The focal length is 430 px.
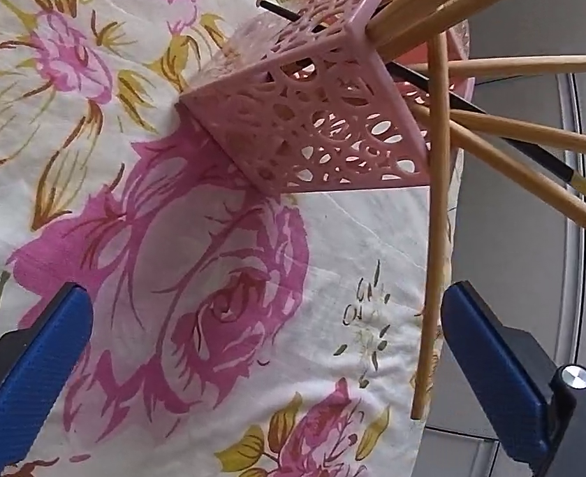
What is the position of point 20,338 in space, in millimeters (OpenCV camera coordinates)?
(-60, 25, 81)

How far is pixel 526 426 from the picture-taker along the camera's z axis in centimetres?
7.0

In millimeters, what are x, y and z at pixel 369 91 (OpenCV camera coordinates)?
(24, -45, 128)

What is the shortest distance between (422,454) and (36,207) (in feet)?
2.583

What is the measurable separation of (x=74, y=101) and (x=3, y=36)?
0.039 meters

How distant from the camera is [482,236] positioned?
2.546 ft

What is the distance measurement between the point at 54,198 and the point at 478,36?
3.393 ft

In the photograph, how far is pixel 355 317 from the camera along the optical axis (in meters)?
0.278

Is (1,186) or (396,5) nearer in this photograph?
(396,5)

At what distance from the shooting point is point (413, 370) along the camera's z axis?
0.336 meters

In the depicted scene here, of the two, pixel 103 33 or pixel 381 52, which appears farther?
pixel 103 33

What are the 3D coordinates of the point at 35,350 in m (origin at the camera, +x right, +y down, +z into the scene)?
(-0.055, 0.027, 0.080)

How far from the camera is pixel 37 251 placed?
0.446 ft

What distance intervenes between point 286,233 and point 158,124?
91 mm

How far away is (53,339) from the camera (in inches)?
3.46

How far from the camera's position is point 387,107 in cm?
12.9

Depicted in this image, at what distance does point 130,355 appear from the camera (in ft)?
0.541

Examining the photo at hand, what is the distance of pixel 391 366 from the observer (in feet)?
1.026

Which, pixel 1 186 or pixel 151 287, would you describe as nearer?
pixel 1 186

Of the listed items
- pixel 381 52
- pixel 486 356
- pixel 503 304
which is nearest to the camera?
pixel 486 356

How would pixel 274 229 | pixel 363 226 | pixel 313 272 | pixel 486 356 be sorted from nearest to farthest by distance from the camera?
pixel 486 356, pixel 274 229, pixel 313 272, pixel 363 226

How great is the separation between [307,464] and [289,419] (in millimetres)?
42

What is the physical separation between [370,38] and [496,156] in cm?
7.0
